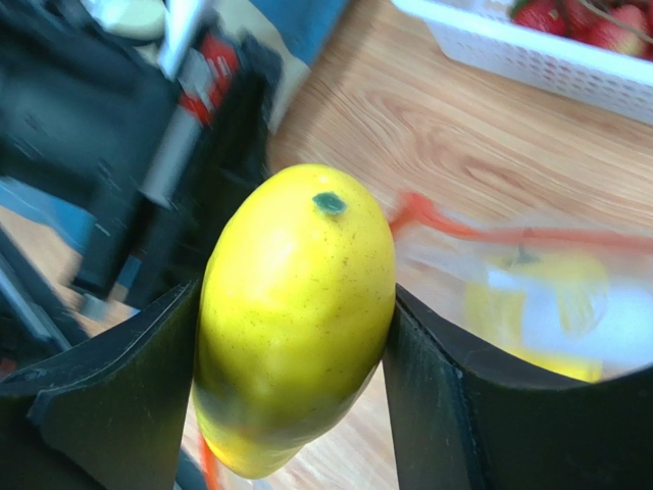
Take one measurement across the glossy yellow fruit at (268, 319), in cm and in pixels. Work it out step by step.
Real size ≈ 5.3 cm
Edges: (199, 312), (388, 332)
Apparent size = sqrt((388 - 199)^2 + (332 - 312)^2) = 190 px
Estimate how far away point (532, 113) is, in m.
0.37
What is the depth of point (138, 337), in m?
0.10
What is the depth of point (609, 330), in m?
0.32
